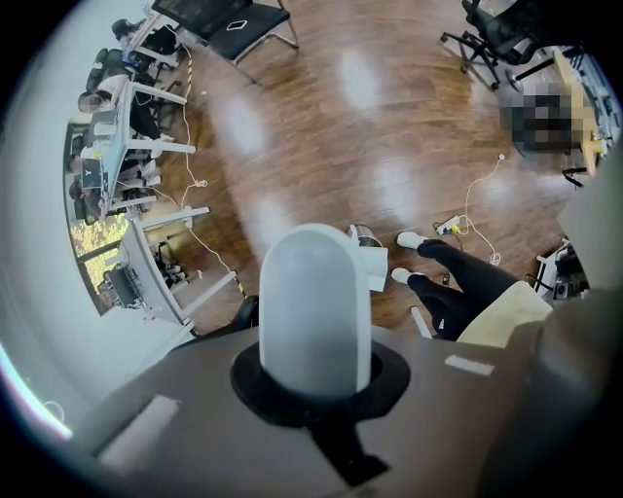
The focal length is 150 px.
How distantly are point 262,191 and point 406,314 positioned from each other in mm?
1731

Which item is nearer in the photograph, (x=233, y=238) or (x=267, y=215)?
(x=267, y=215)

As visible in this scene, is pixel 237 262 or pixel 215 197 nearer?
pixel 215 197

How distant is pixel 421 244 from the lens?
2.887 feet

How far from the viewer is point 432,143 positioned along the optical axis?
743mm

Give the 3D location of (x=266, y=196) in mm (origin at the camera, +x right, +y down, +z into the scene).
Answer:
(-383, -374, 1105)

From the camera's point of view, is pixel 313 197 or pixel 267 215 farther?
pixel 267 215

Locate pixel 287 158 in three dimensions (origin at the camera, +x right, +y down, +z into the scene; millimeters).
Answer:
(-197, -629, 976)

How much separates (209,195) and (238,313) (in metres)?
1.13

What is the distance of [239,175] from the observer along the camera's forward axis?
1.08 m

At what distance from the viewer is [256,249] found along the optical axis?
1286 millimetres

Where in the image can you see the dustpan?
(377, 275)

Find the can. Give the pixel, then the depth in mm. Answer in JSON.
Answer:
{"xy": [365, 234], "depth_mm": 852}

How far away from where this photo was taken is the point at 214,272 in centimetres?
151.4

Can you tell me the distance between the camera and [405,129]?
75.7 cm

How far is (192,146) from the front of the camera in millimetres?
1018

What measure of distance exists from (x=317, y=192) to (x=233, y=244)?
3.104ft

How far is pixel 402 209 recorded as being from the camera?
948 mm

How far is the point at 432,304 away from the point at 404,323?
777 millimetres
